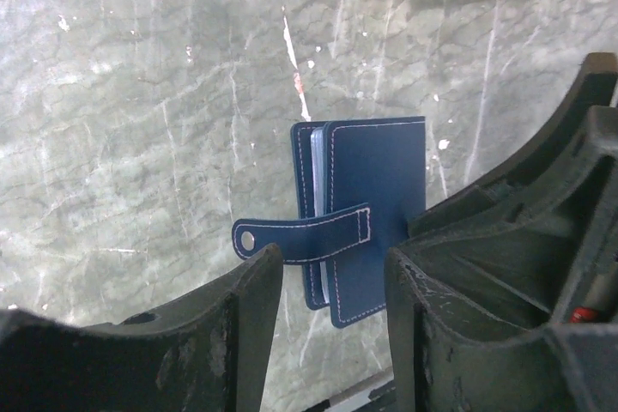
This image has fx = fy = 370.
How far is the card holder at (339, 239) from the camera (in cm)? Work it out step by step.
Actual span ≈ 9.7 cm
Edges: (303, 276), (398, 117)
Span in the image = sqrt((398 - 303)^2 + (276 - 117)^2) = 185 px
Distance from the camera = focal length * actual span / span in the image = 370 * 9.7 / 185 = 19.4 cm
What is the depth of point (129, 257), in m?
0.173
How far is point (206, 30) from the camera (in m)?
0.171
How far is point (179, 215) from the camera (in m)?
0.179
